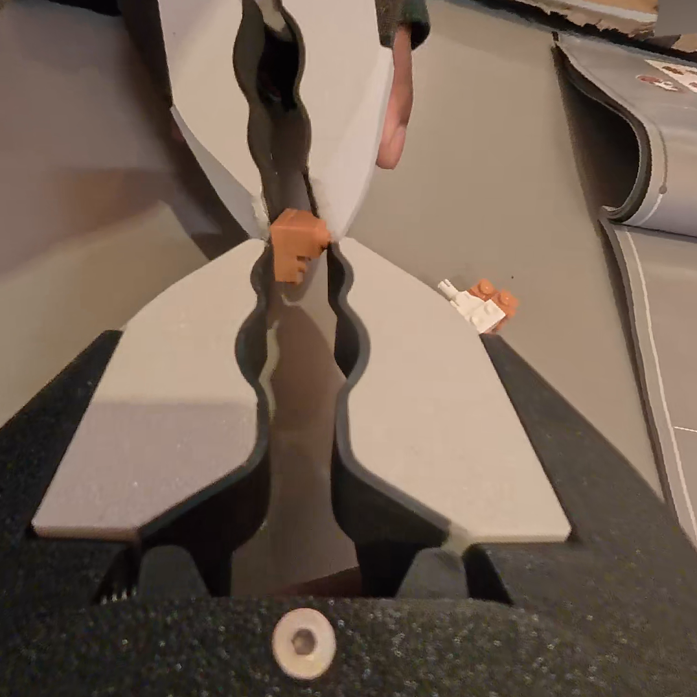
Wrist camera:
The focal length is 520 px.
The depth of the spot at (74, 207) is 19.4 centimetres.
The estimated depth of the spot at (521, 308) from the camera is 21.6 centimetres.
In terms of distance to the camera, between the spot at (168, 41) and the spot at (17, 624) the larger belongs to the spot at (168, 41).
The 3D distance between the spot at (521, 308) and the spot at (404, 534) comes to 16.1 centimetres.
